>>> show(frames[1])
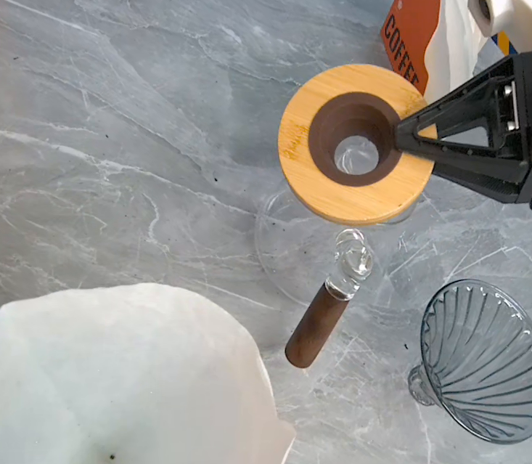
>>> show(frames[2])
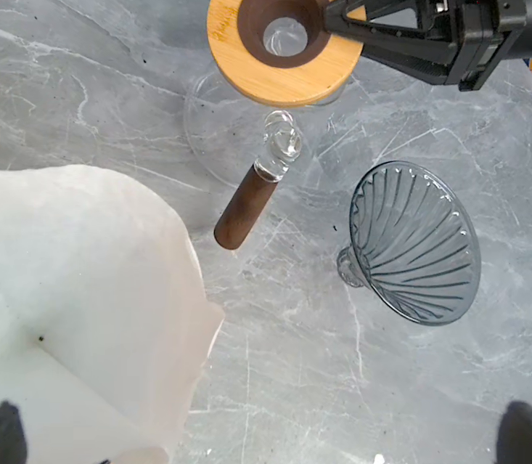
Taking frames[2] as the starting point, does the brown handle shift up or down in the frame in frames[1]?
down
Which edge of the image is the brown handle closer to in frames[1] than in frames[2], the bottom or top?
bottom
